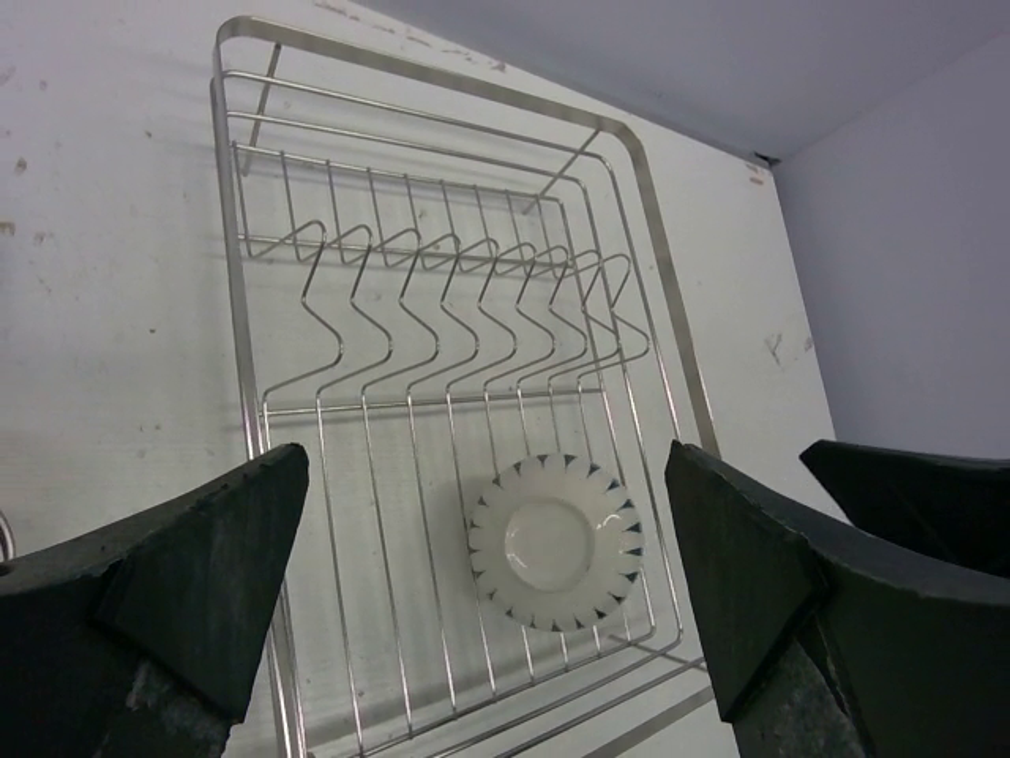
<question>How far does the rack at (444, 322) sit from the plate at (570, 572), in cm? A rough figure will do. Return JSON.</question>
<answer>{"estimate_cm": 20}</answer>
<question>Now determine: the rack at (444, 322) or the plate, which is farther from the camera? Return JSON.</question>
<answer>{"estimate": "rack"}</answer>
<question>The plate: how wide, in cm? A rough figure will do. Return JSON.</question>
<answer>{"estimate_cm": 11}</answer>
